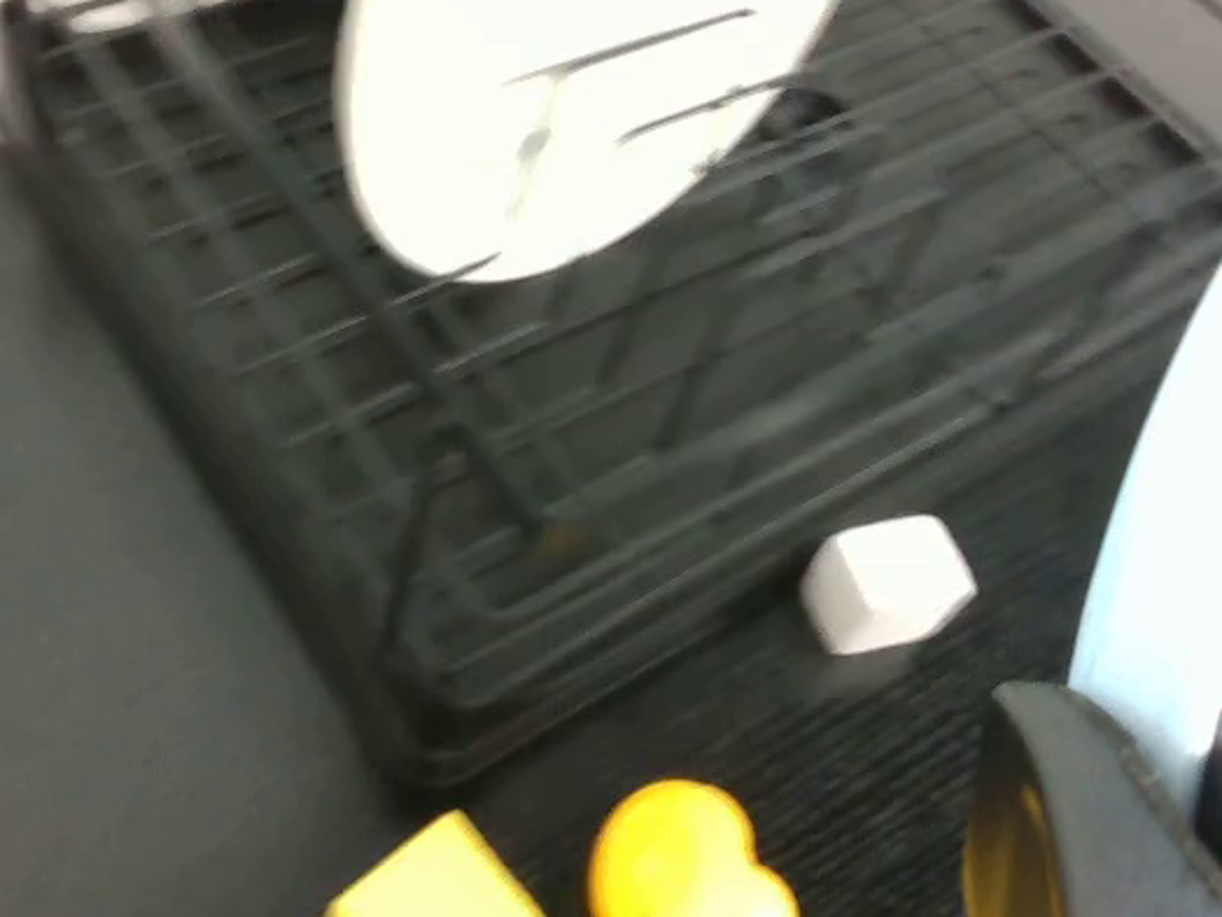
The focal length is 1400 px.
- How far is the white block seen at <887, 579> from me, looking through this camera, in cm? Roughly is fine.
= 43
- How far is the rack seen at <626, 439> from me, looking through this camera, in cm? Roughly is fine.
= 48
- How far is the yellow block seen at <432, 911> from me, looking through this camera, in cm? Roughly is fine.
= 34
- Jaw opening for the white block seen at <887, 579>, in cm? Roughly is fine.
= 5
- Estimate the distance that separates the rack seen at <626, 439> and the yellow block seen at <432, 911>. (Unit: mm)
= 185
